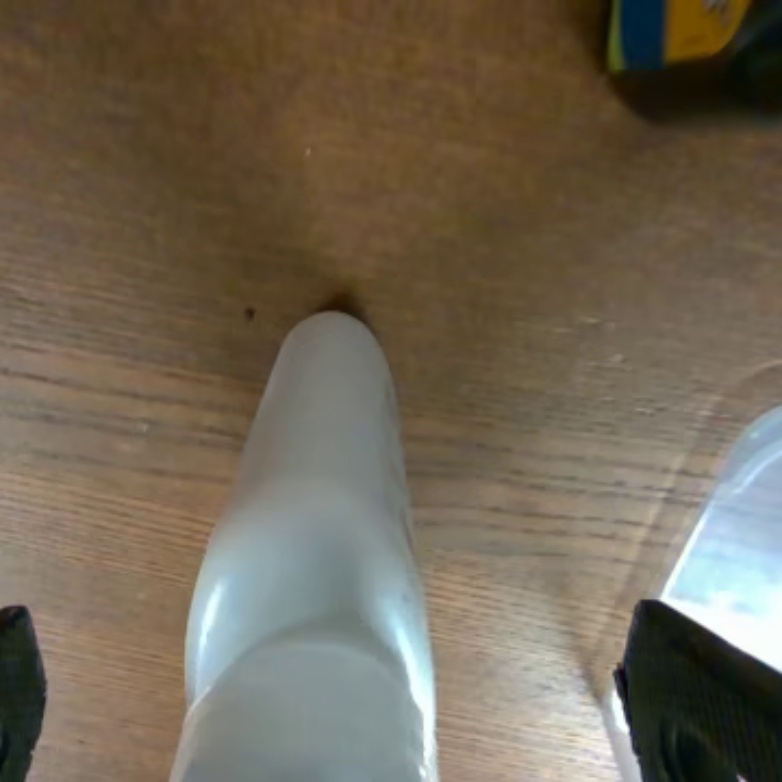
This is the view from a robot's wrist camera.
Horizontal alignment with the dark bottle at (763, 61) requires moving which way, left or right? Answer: right
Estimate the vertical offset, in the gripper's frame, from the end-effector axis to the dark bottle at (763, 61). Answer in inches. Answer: 2.8 in up
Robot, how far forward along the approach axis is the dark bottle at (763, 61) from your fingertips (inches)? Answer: around 1.3 in
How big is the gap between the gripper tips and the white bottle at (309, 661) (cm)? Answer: around 2.3 cm
